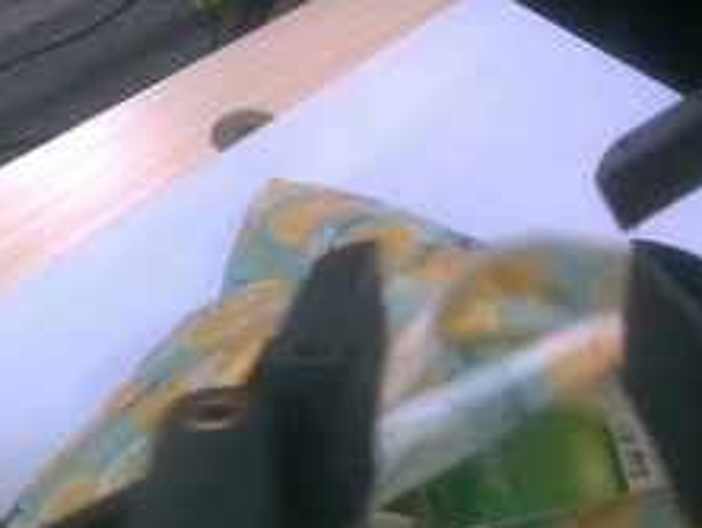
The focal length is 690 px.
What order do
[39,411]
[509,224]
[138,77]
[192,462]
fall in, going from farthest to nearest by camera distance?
1. [138,77]
2. [509,224]
3. [39,411]
4. [192,462]

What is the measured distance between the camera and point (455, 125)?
18.86 inches

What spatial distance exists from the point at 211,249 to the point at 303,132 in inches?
4.36

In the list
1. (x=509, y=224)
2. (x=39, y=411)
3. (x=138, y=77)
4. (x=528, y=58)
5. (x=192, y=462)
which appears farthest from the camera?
(x=138, y=77)

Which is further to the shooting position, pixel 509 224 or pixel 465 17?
pixel 465 17

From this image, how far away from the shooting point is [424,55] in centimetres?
52.4

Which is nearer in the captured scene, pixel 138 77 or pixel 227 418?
pixel 227 418

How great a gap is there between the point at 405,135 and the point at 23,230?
0.246 meters

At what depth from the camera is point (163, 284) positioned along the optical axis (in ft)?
1.312

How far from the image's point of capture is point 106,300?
39.4cm

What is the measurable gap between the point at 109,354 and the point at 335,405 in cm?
32.4

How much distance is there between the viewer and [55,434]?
1.150 ft

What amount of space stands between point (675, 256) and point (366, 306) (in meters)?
0.044

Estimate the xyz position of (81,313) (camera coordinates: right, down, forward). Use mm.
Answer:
(-142, 26, 389)

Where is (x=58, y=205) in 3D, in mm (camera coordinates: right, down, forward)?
(-181, -37, 459)

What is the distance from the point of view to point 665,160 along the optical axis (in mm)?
167

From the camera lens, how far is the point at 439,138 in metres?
0.472

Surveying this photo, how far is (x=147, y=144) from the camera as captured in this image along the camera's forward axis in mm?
491

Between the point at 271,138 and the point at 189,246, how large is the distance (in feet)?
0.327

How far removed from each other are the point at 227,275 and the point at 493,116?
226 mm

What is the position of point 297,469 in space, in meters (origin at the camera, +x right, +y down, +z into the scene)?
(-0.006, 0.023, 0.077)

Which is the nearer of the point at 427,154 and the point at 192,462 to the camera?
the point at 192,462

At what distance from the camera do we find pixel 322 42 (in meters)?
0.560
